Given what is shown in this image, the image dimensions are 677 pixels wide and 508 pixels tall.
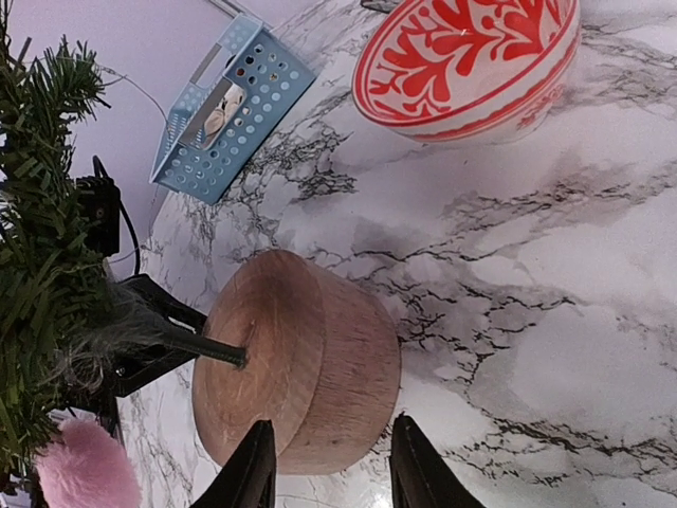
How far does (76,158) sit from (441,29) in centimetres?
69.5

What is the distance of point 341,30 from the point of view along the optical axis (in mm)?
371

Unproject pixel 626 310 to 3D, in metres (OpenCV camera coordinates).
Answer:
(0.102, 0.020, 0.095)

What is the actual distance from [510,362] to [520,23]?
0.532 ft

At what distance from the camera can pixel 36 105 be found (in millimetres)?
103

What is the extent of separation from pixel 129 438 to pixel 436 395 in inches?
16.36

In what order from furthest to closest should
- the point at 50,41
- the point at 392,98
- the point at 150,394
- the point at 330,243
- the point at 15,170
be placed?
the point at 50,41, the point at 150,394, the point at 330,243, the point at 392,98, the point at 15,170

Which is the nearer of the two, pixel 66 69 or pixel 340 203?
pixel 66 69

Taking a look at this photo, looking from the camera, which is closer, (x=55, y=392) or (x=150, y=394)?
(x=55, y=392)

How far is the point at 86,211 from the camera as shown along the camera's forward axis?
19.2 centimetres

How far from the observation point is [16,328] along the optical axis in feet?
0.30

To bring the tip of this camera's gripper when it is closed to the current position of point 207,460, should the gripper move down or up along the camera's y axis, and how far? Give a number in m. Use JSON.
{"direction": "down", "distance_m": 0.106}

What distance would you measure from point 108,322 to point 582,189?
195 mm

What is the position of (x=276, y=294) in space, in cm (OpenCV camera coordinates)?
(-2.4, 1.9, 16.1)

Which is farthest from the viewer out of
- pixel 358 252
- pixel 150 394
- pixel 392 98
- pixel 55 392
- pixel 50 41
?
pixel 50 41

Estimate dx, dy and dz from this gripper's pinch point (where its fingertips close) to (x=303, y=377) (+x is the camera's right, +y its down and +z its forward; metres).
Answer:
(-0.011, -0.006, 0.035)

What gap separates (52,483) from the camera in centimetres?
11.0

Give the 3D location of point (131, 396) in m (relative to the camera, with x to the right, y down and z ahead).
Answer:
(-0.263, 0.193, 0.410)

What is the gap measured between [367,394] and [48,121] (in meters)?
0.17

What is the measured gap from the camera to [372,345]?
0.485 feet

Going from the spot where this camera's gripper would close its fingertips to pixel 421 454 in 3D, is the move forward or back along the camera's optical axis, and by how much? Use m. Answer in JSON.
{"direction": "back", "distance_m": 0.022}

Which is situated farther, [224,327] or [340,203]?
[340,203]

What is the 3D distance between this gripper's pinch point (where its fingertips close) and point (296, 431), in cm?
3.1

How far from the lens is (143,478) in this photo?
0.30m

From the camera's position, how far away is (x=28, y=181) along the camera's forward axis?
0.319 ft

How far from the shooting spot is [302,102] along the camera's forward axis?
354 millimetres

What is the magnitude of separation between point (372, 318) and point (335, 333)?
3.0 centimetres
